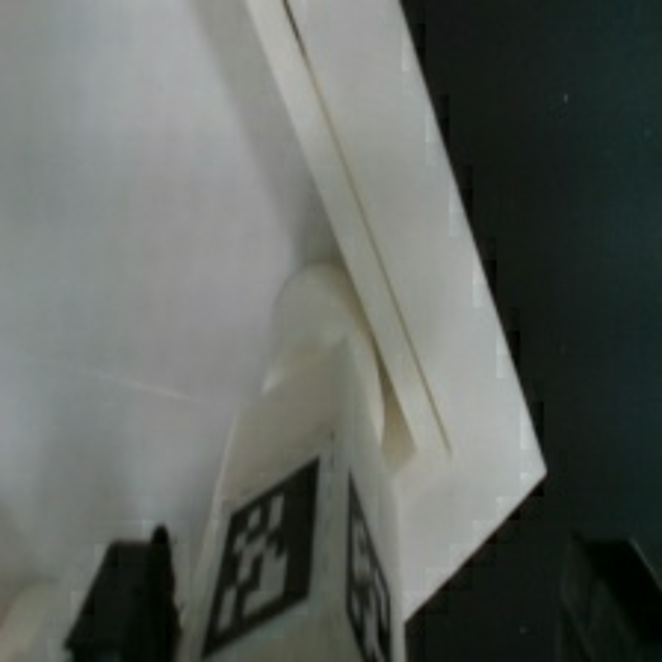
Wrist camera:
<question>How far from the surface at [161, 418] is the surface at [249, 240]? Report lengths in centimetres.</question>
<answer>approximately 4.6 cm</answer>
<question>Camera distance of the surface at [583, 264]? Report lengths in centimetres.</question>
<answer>approximately 15.2 cm</answer>
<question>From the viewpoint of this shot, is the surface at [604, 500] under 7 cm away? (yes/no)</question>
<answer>no</answer>
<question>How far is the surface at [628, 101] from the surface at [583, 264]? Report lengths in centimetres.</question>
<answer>approximately 3.0 cm</answer>
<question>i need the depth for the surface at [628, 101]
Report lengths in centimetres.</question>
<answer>approximately 14.2 cm</answer>
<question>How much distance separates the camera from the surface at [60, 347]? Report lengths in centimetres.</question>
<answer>approximately 14.8 cm</answer>
